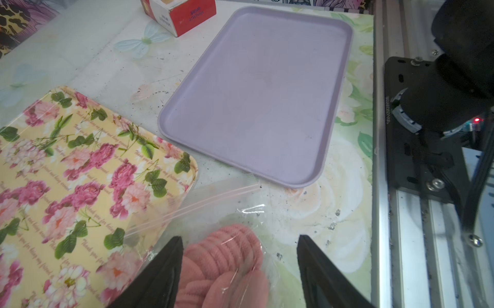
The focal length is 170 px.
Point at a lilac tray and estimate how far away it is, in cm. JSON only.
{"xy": [254, 93], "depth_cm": 26.0}
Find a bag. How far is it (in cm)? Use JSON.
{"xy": [214, 197], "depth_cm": 19.8}
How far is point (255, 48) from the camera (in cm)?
30.6
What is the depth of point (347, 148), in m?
0.21
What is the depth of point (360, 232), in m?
0.17
